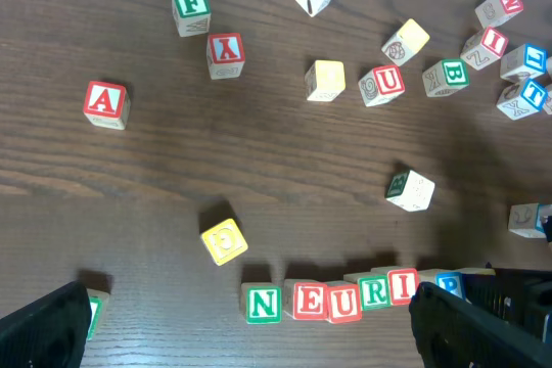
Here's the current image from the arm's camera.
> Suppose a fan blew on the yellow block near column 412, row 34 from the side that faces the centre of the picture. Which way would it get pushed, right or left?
Right.
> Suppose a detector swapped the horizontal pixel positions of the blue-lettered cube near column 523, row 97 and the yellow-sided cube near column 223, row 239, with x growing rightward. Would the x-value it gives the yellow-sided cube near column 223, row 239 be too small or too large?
Too large.
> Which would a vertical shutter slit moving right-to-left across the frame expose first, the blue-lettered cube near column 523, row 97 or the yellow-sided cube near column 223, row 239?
The blue-lettered cube.
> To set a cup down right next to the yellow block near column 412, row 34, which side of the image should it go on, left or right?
Right.
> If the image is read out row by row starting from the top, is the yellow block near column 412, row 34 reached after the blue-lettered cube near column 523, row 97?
No.
